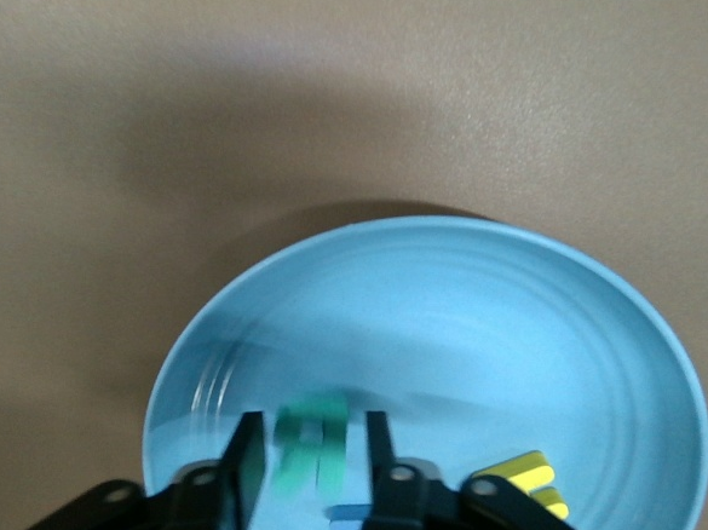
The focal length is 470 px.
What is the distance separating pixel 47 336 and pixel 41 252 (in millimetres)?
34

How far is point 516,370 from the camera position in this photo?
6.85 inches

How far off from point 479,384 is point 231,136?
126 millimetres

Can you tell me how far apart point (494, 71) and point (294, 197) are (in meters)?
0.076

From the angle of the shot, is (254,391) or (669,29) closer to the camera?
(669,29)

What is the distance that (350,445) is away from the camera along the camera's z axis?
18.5 cm

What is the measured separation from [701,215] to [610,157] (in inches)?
1.51

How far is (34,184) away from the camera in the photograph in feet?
0.528

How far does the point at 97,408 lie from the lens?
18.6 cm

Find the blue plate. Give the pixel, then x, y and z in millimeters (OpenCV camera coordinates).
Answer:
(439,323), at (31, 21, 170)

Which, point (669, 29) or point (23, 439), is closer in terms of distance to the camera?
point (669, 29)

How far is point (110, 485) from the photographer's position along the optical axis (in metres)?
0.107

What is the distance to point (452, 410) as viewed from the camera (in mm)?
180

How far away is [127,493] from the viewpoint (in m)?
0.107

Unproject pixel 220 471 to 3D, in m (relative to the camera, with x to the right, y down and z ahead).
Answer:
(-0.034, 0.052, 0.117)

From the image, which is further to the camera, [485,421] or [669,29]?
[485,421]

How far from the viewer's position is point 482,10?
14.3 cm

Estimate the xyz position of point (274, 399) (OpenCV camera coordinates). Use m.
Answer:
(-0.031, 0.052, 0.179)
